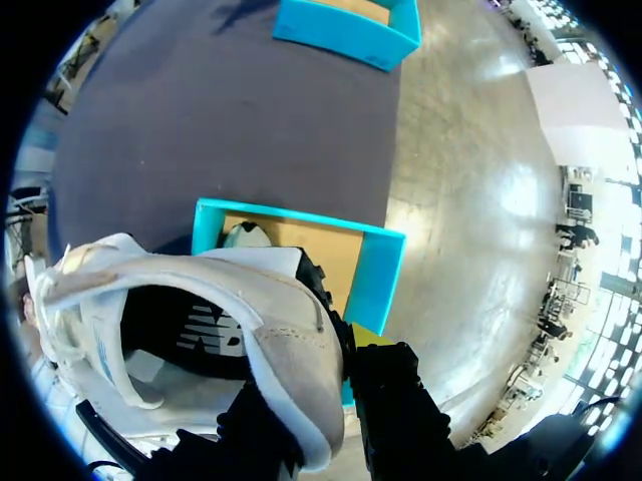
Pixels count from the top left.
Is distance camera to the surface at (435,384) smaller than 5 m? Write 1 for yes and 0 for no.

1

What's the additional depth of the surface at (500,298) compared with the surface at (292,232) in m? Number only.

1.9

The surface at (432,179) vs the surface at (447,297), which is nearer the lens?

surface at (432,179)

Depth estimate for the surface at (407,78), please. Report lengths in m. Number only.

1.2

